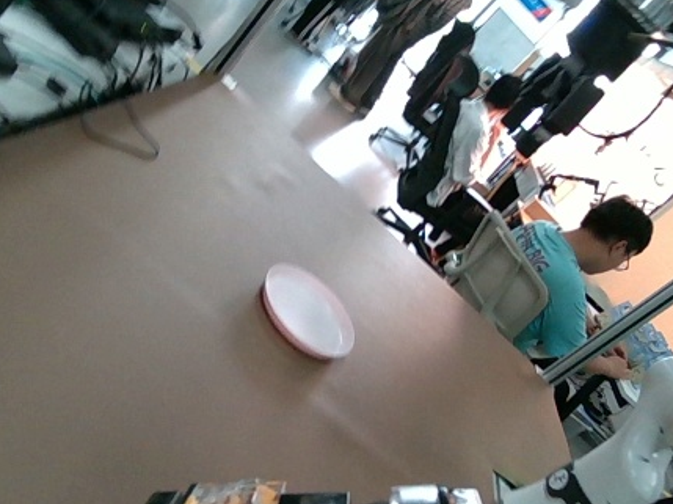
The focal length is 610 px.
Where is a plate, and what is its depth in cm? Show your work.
Location: (303, 305)
Edges: (268, 273), (348, 353)
Span in the image = √((348 - 268)² + (353 - 273)²) = 113 px
Physical span ≈ 18.6 cm
Distance = focal length · physical span / span in the image = 610 · 18.6 / 113 = 100.4 cm
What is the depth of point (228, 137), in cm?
127.4
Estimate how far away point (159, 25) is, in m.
1.27
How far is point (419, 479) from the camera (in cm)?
94.2
